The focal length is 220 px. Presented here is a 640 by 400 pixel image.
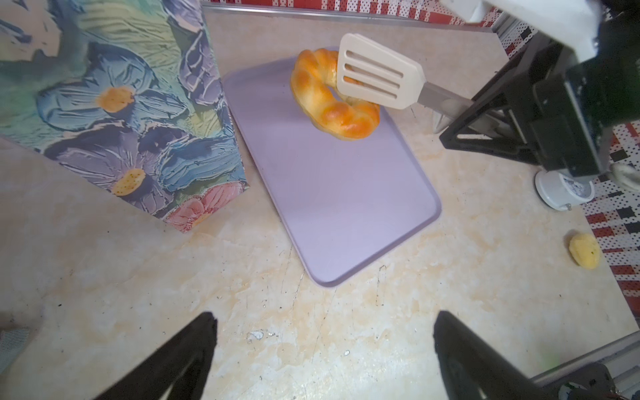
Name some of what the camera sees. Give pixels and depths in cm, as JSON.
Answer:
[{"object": "paper bag", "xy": [114, 104], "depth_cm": 13.8}, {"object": "lilac tray", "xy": [339, 200], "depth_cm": 37.4}, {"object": "white round timer", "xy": [560, 190], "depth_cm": 43.8}]

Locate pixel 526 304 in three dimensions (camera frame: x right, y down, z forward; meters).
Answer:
(0.351, 0.174, 0.392)

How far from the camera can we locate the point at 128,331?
27.3 centimetres

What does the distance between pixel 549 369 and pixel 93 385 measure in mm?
640

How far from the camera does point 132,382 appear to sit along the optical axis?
6.2 cm

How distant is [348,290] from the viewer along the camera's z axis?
33.9 cm

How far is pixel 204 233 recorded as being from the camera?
32.2 centimetres

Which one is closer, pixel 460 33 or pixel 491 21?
pixel 460 33

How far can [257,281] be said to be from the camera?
12.51 inches

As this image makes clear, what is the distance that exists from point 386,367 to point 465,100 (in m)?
0.330

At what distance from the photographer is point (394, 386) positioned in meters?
0.314

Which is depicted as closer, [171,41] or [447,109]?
[171,41]

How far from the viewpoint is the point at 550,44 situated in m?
0.141

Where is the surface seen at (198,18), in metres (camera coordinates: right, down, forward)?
(-0.068, -0.090, 0.121)

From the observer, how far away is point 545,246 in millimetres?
437

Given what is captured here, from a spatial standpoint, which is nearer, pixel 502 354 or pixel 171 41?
pixel 171 41

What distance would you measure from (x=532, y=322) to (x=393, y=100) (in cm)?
44.1

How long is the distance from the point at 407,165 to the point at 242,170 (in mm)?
292
